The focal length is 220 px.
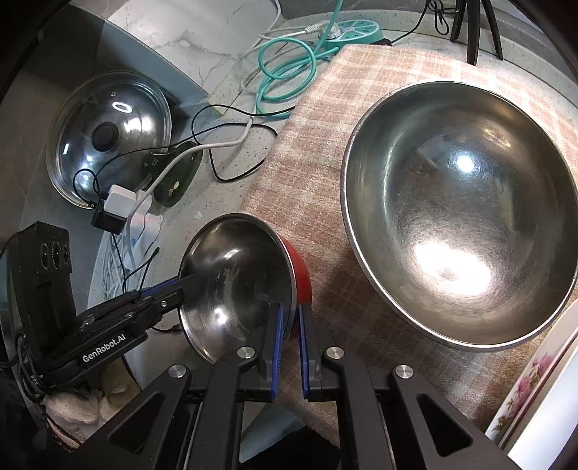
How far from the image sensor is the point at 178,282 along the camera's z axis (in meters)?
0.15

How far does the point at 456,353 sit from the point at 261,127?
0.35m

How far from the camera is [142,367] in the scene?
1.033 feet

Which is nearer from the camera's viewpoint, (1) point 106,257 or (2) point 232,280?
(2) point 232,280

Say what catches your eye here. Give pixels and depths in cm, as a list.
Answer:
- big steel bowl (458, 217): 12.6 cm
- small steel bowl (234, 286): 17.8 cm
- checked towel (325, 174): 18.9 cm

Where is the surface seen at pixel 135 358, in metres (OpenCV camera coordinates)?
(-0.311, 0.214, 0.330)

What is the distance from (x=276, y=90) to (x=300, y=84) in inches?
1.72

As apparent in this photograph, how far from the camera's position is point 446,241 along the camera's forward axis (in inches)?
5.04

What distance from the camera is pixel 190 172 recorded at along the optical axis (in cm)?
33.9

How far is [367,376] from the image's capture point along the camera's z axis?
6.4cm

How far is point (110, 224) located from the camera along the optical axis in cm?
30.1

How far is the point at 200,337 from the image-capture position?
154 millimetres

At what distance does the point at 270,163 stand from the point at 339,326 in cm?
16.4

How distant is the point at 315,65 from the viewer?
0.769 ft

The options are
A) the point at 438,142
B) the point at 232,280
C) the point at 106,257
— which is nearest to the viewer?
the point at 438,142

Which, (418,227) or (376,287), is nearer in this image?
(376,287)

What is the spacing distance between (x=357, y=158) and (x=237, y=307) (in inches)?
5.46

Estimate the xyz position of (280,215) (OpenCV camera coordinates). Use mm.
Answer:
(-9, -32, 201)
